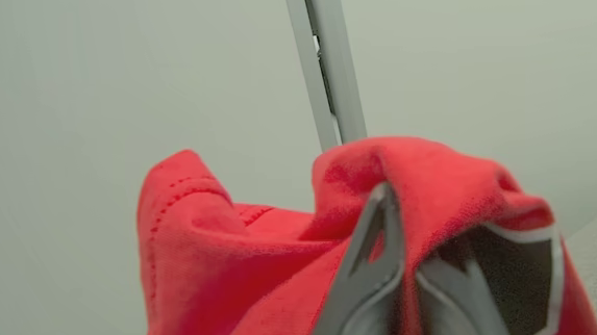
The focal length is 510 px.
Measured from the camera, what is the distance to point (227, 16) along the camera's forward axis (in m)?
0.60

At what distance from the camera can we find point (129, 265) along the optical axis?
56.1 cm

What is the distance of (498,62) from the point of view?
865mm

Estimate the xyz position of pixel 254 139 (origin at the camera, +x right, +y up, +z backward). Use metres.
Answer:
(-0.050, 0.033, -0.634)

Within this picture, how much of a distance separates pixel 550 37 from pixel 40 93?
86.9 centimetres

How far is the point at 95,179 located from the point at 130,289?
4.72 inches

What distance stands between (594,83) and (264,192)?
83.9 centimetres

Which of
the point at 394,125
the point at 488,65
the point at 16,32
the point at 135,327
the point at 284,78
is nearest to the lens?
the point at 16,32

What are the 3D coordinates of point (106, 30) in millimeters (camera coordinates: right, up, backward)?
(-184, 133, -537)

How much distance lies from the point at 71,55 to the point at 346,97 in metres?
0.33

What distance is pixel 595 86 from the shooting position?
1059 millimetres

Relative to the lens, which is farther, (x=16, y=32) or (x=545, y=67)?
(x=545, y=67)

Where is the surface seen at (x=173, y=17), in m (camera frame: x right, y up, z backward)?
(-0.129, 0.159, -0.572)

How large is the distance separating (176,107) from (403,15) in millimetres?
363

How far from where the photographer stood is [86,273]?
21.34 inches

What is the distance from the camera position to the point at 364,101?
2.355 ft

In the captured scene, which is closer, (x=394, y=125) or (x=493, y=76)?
(x=394, y=125)

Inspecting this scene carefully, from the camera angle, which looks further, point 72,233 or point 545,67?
point 545,67

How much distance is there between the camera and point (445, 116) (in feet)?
2.64

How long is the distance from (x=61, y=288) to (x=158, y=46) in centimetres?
25.8

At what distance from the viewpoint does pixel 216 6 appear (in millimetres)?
595

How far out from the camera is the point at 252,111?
0.63m

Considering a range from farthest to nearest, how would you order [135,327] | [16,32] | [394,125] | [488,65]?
[488,65] > [394,125] > [135,327] > [16,32]
